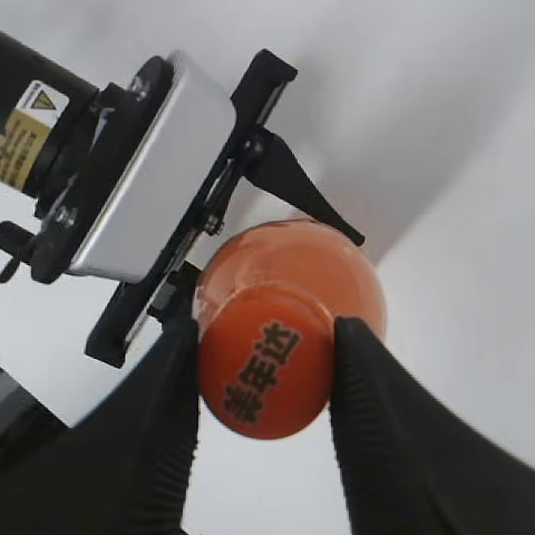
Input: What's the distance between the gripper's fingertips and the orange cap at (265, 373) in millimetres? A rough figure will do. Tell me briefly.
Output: Close to 11 mm.
